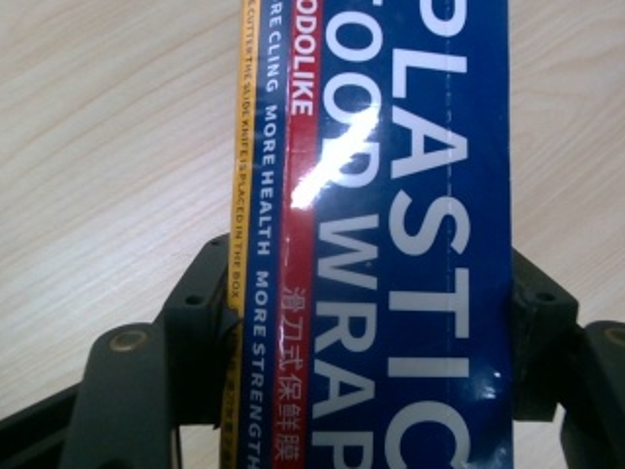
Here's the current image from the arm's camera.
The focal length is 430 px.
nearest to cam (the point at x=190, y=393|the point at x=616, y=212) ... the point at x=190, y=393
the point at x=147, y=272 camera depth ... 20.4 centimeters
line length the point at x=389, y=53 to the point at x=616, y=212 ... 21.0 centimeters
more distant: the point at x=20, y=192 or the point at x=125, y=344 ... the point at x=20, y=192
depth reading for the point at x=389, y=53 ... 8.1 centimeters
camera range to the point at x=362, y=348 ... 7.4 centimeters
